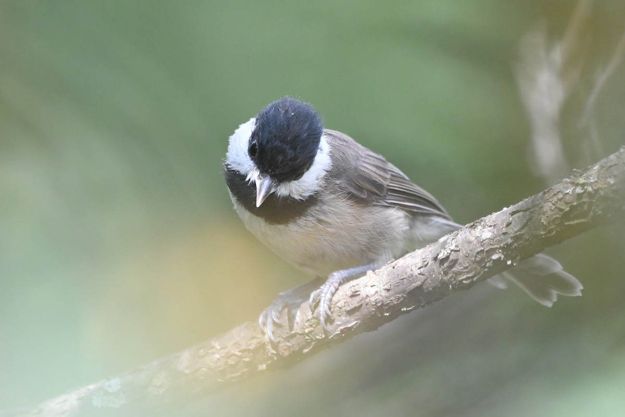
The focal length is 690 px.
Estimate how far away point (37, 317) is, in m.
0.13
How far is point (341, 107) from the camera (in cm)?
16.7
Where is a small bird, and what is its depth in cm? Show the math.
Pixel: (341, 207)
Edge pixels: (226, 159), (578, 294)
Span in the image = √((578 − 226)² + (294 − 159)²) = 377 px
Actual span ≈ 10.3 cm
Depth = focal length × actual span / span in the image = 690 × 10.3 / 377 = 18.9 cm
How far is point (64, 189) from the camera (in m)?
0.15
